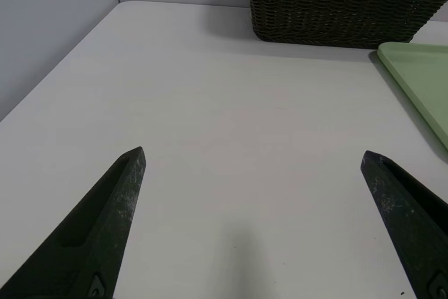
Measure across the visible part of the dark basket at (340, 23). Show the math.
Actual size ~ 23.7 cm
Opposite edges: (252, 24), (424, 24)
Size in the image = 424 - 252 = 172 px
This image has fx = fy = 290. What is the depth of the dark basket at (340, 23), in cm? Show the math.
Distance from the camera = focal length * actual size / size in the image = 290 * 23.7 / 172 = 40.0 cm
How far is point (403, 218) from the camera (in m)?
0.09
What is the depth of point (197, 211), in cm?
21.3
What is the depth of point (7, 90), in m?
0.31
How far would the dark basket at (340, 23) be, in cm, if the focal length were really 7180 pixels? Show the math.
Distance from the camera = focal length * actual size / size in the image = 7180 * 23.7 / 172 = 989.3 cm
